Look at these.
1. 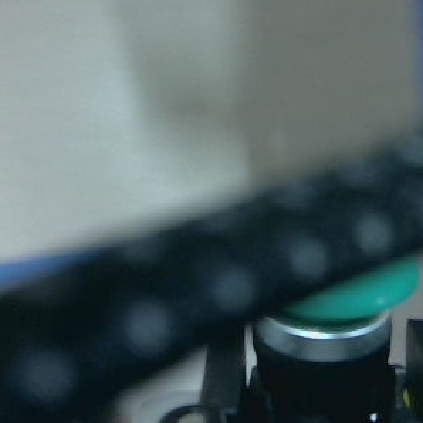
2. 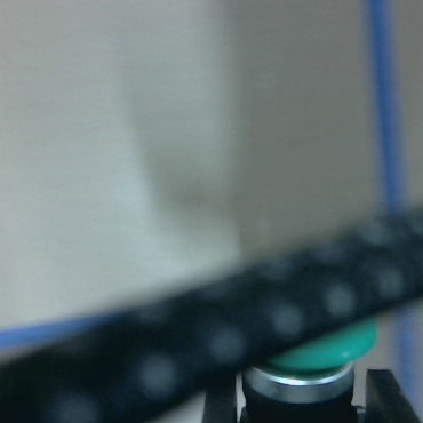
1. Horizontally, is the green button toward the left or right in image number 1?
right
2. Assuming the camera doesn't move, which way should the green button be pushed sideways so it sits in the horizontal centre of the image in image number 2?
left
